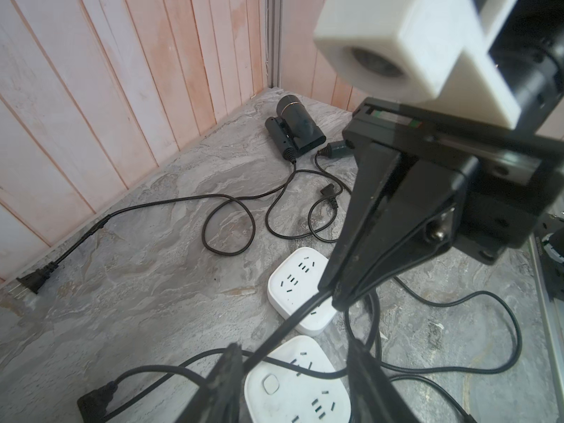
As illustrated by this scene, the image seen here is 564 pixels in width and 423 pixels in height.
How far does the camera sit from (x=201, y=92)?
1.841ft

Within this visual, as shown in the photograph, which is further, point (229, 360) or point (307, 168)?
point (307, 168)

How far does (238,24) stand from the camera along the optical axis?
1.946ft

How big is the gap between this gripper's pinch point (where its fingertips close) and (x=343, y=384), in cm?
24.2

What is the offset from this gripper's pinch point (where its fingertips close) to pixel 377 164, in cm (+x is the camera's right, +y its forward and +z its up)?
(4.0, 1.7, 7.3)

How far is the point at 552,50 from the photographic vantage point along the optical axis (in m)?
0.102

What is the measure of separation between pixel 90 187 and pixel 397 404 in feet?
1.677

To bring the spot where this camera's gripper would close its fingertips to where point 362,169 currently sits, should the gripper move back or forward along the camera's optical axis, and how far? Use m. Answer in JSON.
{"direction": "forward", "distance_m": 0.022}

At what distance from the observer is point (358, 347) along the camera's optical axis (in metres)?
0.083

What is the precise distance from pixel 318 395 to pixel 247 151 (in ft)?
1.474

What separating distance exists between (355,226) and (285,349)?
0.721 feet

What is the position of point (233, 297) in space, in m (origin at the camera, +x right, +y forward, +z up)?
(-0.067, 0.339, -0.115)

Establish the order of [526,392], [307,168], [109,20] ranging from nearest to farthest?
[526,392]
[109,20]
[307,168]

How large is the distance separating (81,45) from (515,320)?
72.1 centimetres

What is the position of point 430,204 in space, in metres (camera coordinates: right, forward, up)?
(0.059, 0.091, 0.002)

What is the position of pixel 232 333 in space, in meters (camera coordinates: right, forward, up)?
(-0.063, 0.309, -0.149)

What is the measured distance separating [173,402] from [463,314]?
397 mm

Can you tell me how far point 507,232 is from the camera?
0.100 meters

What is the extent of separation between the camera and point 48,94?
1.113ft

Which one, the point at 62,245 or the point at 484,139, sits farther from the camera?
the point at 62,245

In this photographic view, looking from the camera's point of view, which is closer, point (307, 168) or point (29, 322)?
point (29, 322)

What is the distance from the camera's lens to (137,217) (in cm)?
42.1

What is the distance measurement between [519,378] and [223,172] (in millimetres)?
555

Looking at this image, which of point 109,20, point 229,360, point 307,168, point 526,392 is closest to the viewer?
point 229,360

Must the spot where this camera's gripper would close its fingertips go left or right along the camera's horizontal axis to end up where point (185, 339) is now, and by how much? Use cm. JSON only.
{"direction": "left", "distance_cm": 12.6}

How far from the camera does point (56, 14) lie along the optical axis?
322 millimetres

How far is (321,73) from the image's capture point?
72.2cm
